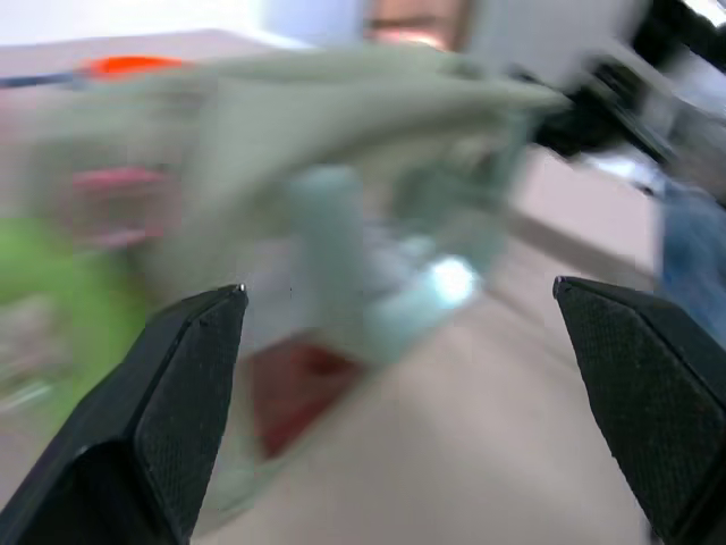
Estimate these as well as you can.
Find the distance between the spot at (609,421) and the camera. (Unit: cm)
The depth is 8 cm.

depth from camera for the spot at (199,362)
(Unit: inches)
It's about 3 in away.

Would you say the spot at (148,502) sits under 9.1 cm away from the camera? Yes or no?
Yes.

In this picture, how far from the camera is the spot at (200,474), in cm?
It's 7 cm away.

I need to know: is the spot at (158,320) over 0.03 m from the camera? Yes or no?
Yes.

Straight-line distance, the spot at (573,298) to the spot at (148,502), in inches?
I'd say 3 in.

